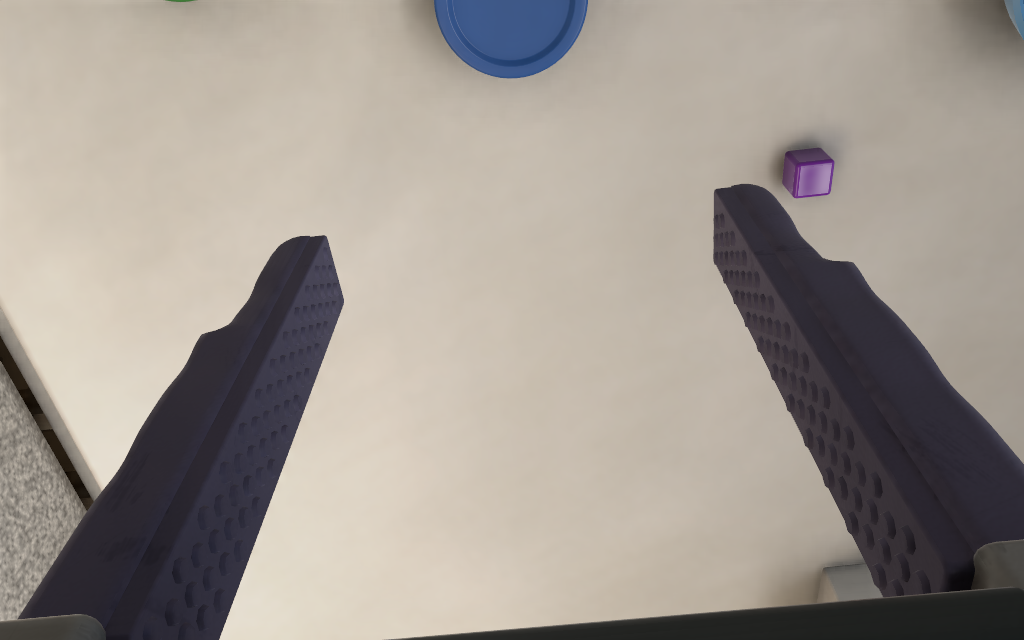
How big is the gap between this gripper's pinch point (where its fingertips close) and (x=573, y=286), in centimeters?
24.2

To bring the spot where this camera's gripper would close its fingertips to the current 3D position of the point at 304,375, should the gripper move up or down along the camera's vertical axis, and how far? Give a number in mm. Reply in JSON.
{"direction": "down", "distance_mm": 26}

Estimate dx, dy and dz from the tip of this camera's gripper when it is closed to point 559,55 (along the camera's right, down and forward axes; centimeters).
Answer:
(1.6, -8.8, 13.8)

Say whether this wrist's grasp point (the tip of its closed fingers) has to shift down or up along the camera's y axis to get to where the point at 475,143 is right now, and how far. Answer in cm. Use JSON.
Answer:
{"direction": "up", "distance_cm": 6.6}

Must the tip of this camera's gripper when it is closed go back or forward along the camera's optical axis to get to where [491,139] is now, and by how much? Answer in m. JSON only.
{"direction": "forward", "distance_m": 0.195}

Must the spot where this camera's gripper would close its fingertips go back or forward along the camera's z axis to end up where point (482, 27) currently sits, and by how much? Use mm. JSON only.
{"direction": "forward", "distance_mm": 133}

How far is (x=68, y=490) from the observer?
1.111 meters

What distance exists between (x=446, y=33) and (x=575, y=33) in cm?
5.0

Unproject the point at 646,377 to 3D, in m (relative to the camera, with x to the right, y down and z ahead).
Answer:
(0.076, 0.033, 0.443)

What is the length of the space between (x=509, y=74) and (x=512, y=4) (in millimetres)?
26

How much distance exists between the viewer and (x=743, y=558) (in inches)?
20.95

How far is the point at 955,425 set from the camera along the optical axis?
0.296 ft

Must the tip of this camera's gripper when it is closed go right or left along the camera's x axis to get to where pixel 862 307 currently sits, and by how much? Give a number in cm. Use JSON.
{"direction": "right", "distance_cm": 4.9}

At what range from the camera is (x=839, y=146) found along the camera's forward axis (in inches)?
14.63

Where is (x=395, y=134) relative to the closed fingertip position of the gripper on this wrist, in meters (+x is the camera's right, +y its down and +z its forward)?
(-0.056, -0.070, 0.192)

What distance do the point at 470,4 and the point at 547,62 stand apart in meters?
0.037

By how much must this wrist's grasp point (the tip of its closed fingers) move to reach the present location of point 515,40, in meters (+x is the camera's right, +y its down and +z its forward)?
(-0.001, -0.093, 0.136)

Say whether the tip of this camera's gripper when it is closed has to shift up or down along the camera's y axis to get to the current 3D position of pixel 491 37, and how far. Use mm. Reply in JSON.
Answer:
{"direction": "up", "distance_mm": 94}

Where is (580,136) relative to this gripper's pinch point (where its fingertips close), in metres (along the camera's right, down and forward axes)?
(0.030, -0.070, 0.196)

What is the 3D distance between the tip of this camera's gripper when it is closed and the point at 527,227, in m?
0.223
